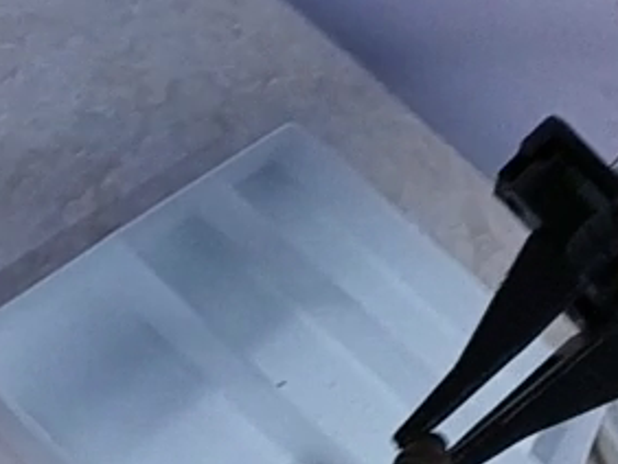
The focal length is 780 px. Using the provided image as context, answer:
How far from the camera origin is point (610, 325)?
20.9 cm

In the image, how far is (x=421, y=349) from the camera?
453 mm

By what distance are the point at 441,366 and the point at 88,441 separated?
218 mm

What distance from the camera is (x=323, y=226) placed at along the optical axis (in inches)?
18.78

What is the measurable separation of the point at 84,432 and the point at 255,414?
85 millimetres

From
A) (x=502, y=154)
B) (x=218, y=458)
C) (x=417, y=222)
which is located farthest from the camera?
(x=502, y=154)

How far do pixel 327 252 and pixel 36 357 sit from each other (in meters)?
0.194

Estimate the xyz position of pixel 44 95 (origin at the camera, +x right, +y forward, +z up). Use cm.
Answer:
(-16.0, 44.7, 8.3)

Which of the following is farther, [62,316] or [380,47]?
[380,47]

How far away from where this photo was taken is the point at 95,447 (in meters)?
0.321

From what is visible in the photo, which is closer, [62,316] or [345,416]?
[62,316]

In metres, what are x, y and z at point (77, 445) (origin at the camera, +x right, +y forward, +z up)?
(-0.100, 0.318, -0.093)

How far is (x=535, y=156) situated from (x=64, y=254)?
248mm

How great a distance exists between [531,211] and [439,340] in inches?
9.63

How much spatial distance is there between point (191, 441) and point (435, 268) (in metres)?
0.191

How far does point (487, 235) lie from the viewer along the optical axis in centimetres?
56.9

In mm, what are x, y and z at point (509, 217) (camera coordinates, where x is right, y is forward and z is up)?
(158, 597, 11)

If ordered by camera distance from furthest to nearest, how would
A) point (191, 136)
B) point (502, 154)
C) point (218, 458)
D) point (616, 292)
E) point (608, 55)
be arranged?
point (502, 154) > point (608, 55) > point (191, 136) > point (218, 458) > point (616, 292)

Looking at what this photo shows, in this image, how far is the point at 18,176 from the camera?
399 millimetres

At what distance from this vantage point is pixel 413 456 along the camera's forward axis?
0.215m

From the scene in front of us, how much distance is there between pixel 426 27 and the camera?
0.683m

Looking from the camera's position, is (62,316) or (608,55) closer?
(62,316)

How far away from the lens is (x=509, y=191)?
0.239m
